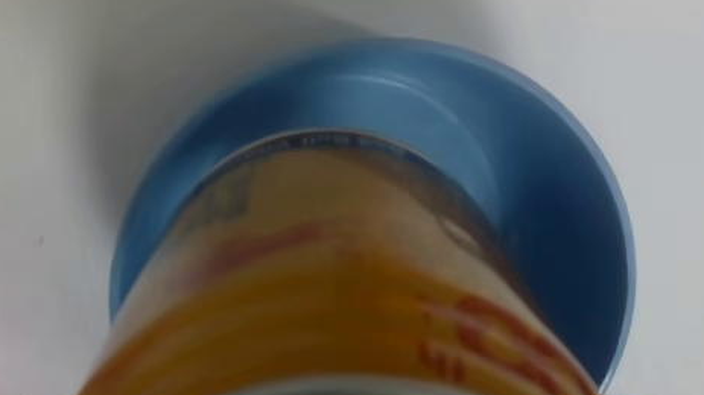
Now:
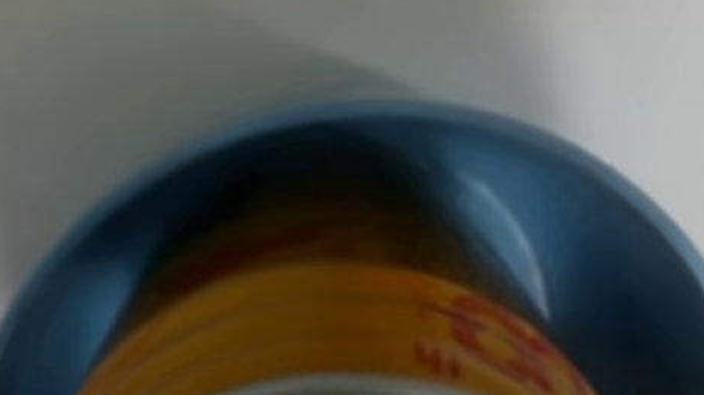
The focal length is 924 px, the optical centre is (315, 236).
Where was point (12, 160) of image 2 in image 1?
[117, 118]
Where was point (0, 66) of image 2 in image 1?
[109, 47]
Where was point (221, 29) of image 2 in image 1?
[271, 17]
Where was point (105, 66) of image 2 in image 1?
[186, 46]
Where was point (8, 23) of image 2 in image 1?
[115, 16]
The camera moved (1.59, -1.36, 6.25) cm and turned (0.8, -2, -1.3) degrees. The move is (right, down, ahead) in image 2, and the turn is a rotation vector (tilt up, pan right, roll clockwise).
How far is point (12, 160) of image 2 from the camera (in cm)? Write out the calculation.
In image 1: (117, 118)
Lens distortion: small
With the camera's turn undone = (117, 118) rotated by (-0.8, 2, 1.3) degrees = (153, 128)
Parallax in x = 153 - 12 = 141 px
Pixels from centre = 153 - 315 = -162 px
Depth = (focal length * move right - pixels from centre * move ahead) / parallax = (924 * 1.59 - (-162) * 6.25) / 141 = (1469.16 - (-1012.5)) / 141 = 2481.66 / 141 = 17.6 cm
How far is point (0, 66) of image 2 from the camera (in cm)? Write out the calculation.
In image 1: (109, 47)
Lens distortion: small
With the camera's turn undone = (109, 47) rotated by (-0.8, 2, 1.3) degrees = (147, 57)
Parallax in x = 147 - 0 = 147 px
Pixels from centre = 147 - 315 = -168 px
Depth = (focal length * move right - pixels from centre * move ahead) / parallax = (924 * 1.59 - (-168) * 6.25) / 147 = (1469.16 - (-1050)) / 147 = 2519.16 / 147 = 17.1 cm
